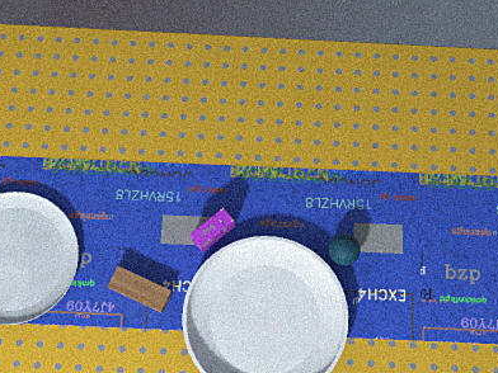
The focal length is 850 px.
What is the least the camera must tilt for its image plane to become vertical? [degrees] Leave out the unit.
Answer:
75
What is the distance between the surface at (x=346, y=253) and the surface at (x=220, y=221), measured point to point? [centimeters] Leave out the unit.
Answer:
16.1
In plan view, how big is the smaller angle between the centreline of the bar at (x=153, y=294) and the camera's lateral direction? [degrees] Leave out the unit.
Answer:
25
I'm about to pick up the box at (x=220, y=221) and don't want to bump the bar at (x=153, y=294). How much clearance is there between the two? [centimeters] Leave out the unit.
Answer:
6.3
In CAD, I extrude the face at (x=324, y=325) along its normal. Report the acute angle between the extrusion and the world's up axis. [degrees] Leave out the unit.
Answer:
17
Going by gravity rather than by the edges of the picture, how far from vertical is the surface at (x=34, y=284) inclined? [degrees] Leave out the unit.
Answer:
90
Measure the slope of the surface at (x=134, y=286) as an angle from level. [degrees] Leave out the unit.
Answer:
0
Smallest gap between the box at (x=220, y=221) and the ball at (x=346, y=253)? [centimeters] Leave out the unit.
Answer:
12.3
